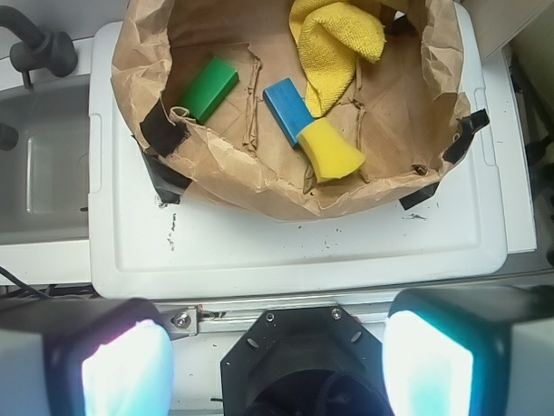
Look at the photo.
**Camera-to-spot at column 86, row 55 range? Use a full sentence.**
The depth of the spot at column 86, row 55 is 0.319 m.

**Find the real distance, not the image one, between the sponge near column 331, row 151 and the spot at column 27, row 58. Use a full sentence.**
The vector from the sponge near column 331, row 151 to the spot at column 27, row 58 has a length of 0.333 m.

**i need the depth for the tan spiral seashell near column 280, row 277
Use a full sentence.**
There isn't a tan spiral seashell in this view.

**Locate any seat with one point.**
The camera can't see the seat from here.

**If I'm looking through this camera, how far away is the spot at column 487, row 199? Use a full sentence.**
The camera's distance to the spot at column 487, row 199 comes out to 0.294 m.

